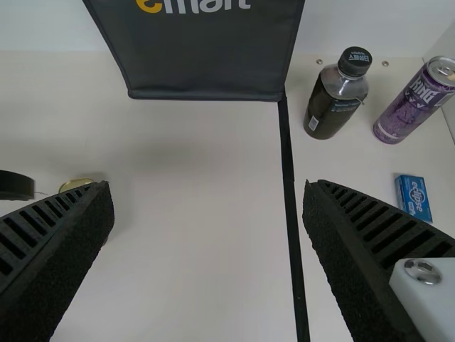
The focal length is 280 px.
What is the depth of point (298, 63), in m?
0.590
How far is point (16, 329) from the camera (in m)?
0.062
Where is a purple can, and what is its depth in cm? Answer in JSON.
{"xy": [416, 100], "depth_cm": 40.9}
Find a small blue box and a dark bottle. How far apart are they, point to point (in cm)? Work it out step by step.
Small blue box: pixel (413, 199), depth ≈ 44.2 cm
Dark bottle: pixel (338, 95), depth ≈ 39.9 cm
Difference in the image plane ≈ 20.6 cm
Depth difference = 44.2 - 39.9 = 4.3 cm
Distance = √(difference in the image plane² + depth difference²) = √(20.6² + 4.3²) = 21.0 cm
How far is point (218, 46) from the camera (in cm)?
43.4
